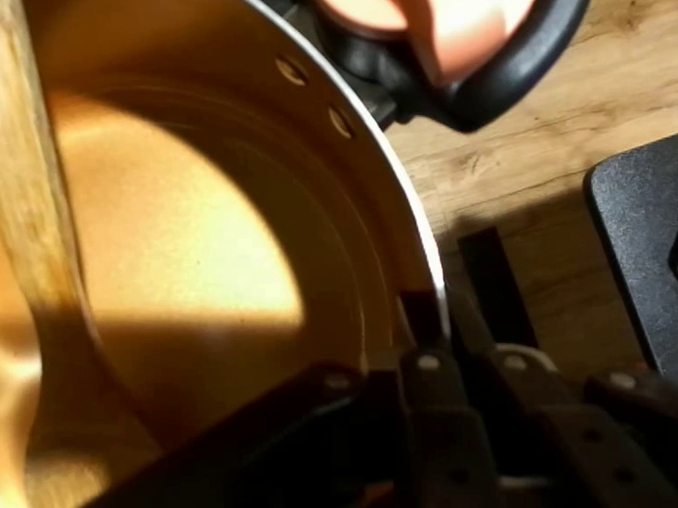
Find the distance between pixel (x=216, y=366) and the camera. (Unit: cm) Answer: Its depth is about 20.7 centimeters.
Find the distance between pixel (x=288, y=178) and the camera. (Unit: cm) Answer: Its depth is about 20.2 centimeters.
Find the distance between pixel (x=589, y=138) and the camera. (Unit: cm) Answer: Its depth is about 124.9 centimeters.
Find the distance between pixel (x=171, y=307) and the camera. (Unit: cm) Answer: Its depth is about 20.7 centimeters.
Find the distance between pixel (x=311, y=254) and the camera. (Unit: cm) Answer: Its depth is about 20.4 centimeters.
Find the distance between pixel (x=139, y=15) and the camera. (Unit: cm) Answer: Its depth is about 16.7 centimeters.
